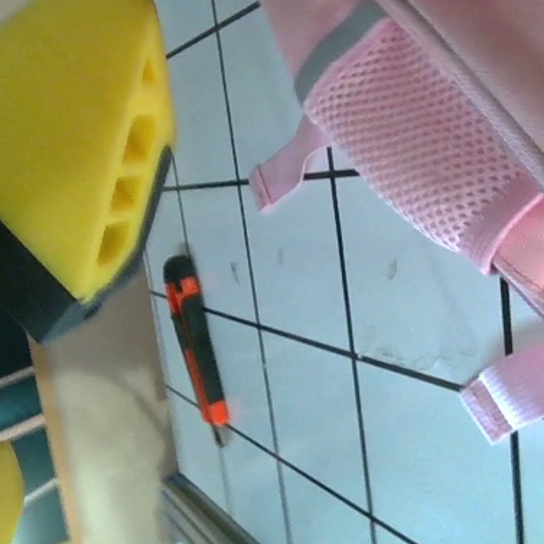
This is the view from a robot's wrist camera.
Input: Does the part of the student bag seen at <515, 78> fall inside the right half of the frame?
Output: yes
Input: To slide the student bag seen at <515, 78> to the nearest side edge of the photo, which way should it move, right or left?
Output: right
